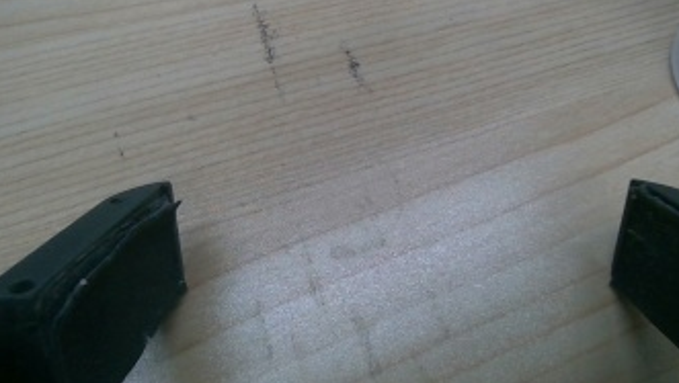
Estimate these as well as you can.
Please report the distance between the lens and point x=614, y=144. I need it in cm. Its depth is about 11.4 centimeters.
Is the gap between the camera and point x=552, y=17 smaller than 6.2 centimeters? nope
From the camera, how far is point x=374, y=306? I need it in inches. Approximately 3.8 inches.
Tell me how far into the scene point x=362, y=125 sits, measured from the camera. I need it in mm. 116 millimeters, roughly.
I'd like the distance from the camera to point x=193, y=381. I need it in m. Around 0.092 meters.
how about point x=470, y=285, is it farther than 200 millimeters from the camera nope
